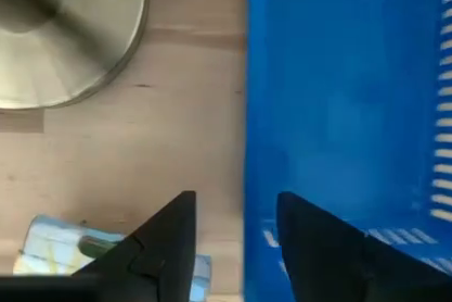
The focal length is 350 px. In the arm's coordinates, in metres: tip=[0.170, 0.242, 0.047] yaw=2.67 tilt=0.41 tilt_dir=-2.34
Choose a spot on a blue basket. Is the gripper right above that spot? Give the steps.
Blue basket: pixel (397, 75)
Going straight down, the gripper lands at: (239, 210)
Offset right in the image ≈ 0.086 m
Offset up in the image ≈ 0.056 m
Image right, in the arm's axes = (cos(yaw), sin(yaw)) = (cos(2.67), sin(2.67)) = (-0.891, 0.454)
Image up, in the arm's axes = (-sin(yaw), cos(yaw)) = (-0.454, -0.891)
Move = offset right × image right + offset up × image up = 0.086 × (-0.891, 0.454) + 0.056 × (-0.454, -0.891) = (-0.102, -0.011) m
Goal = tip + move = (0.170, 0.242) + (-0.102, -0.011) = (0.068, 0.231) m
Length of the move = √((-0.102)² + (-0.011)²) = 0.103 m
Lined up (within 0.02 m)? 0.103 ≥ 0.02, so no
